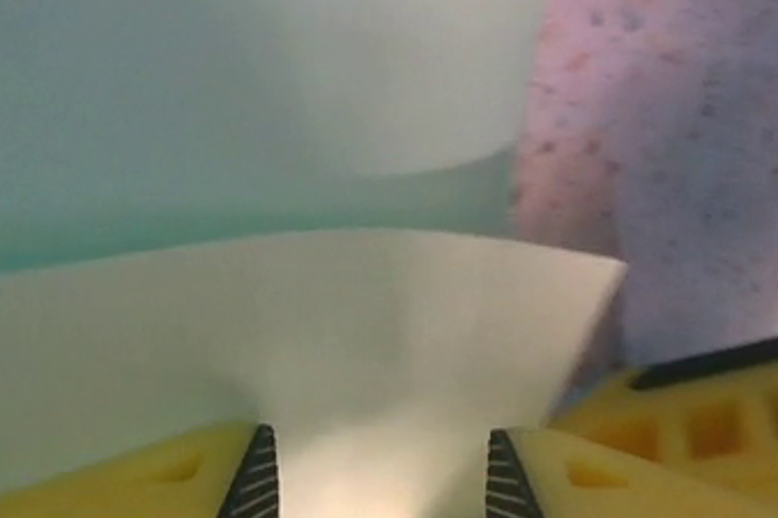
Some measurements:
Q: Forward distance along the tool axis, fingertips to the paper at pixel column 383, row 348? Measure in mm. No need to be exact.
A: ~14 millimeters
